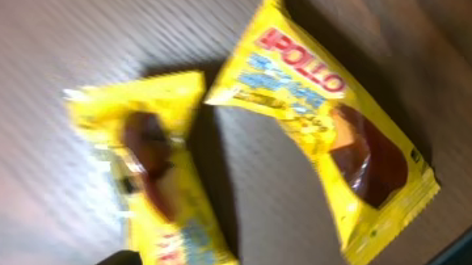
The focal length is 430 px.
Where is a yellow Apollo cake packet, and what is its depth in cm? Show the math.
Pixel: (283, 79)
Opposite edges: (239, 40), (403, 227)
Apparent size = √((403 - 239)² + (227 - 40)²) = 249 px
Real size ≈ 10.3 cm
Depth = focal length × real size / apparent size = 430 × 10.3 / 249 = 17.8 cm
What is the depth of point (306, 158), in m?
0.197
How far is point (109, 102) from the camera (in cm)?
16.8
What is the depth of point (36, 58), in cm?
20.0
